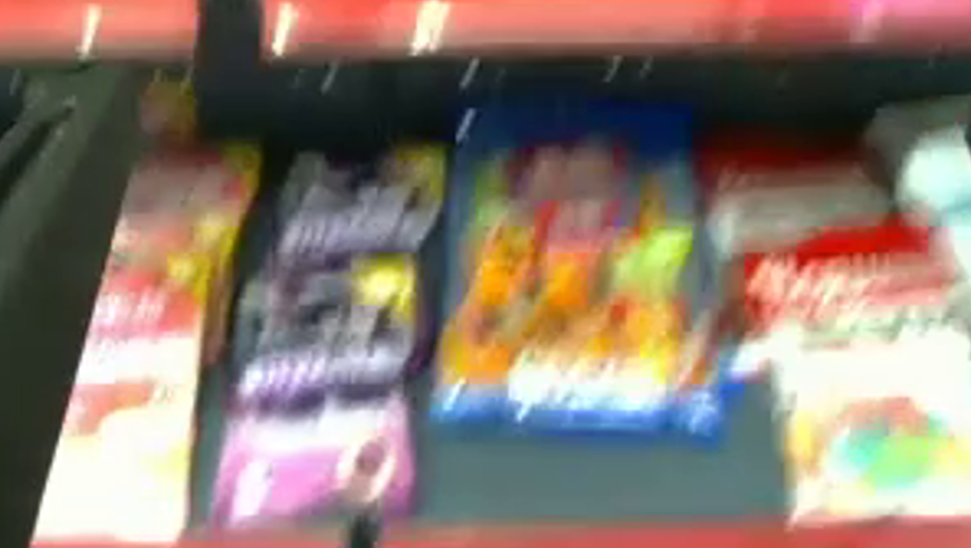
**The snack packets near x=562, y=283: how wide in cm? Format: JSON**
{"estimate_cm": 15.4}

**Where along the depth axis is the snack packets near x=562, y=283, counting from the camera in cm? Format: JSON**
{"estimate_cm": 62.7}

